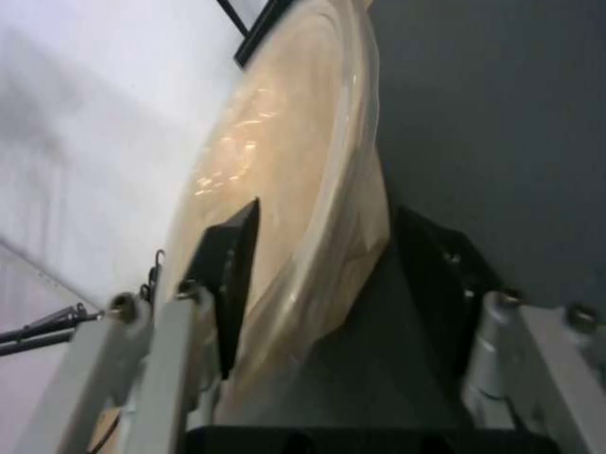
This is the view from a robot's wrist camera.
From the viewpoint of this photo, point column 545, row 140 is 116 millimetres away.
From the lens, point column 389, row 21 is about 301 millimetres away.
Between point column 71, row 288 and point column 423, row 381, the lens is nearest to point column 423, row 381.
